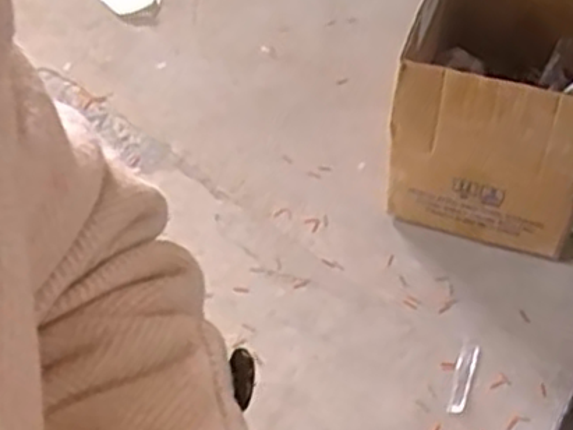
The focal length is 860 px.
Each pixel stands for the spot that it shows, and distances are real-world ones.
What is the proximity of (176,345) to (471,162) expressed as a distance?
2.820ft

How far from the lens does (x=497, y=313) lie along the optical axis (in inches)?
47.39

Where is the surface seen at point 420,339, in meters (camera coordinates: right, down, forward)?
(0.192, 0.175, 1.179)

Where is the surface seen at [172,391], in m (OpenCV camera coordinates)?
(-0.040, 0.066, 0.325)

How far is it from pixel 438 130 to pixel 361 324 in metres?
0.291

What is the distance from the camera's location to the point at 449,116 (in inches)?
43.79

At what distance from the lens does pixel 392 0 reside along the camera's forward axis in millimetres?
1624

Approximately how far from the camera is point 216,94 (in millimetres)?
1500

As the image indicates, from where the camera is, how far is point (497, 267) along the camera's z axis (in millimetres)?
1263

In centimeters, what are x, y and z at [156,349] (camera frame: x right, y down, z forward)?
(-4.7, 5.2, 33.8)

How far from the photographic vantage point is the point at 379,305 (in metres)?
1.217

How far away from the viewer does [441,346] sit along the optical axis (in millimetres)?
1166

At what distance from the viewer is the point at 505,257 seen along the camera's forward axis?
4.149 feet

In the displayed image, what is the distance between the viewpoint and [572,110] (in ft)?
3.320
